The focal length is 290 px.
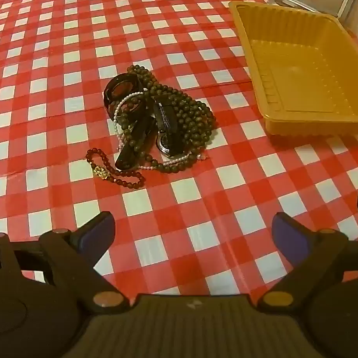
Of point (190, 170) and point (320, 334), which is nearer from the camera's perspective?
point (320, 334)

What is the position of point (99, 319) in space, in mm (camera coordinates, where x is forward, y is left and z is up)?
(55, 17, -30)

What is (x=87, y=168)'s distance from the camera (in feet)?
1.050

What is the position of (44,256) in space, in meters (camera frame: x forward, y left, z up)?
(0.082, 0.042, -0.025)

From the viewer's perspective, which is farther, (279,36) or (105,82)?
(279,36)

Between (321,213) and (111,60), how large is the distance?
1.204 ft

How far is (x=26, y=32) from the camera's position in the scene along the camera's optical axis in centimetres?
44.4

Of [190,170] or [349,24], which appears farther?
[349,24]

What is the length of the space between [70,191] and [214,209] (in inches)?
6.20

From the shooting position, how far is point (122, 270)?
0.877 feet

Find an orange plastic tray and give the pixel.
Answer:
(314, 128)

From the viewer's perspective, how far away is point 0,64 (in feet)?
1.308

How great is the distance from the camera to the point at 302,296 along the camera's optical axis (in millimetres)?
59

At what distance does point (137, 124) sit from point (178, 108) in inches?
2.01

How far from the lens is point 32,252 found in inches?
3.32

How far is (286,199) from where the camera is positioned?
30.9cm

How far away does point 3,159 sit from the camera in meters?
0.315

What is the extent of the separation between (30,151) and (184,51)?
0.904 ft
